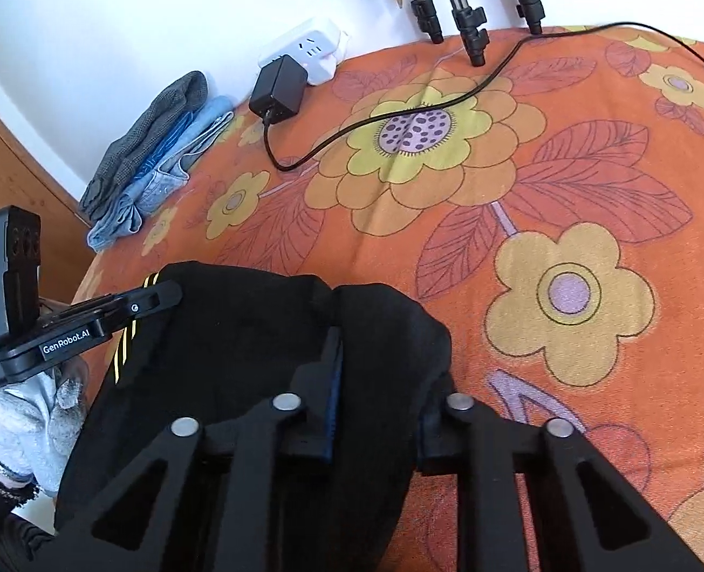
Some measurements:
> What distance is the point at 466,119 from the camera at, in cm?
approx. 18.4 centimetres
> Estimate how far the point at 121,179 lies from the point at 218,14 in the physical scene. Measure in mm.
approx. 261 millimetres
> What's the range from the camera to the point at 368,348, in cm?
approx. 11.8 centimetres
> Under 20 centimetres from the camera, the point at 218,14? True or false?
false
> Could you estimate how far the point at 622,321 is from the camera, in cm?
approx. 9.2 centimetres
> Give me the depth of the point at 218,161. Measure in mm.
approx. 346 millimetres
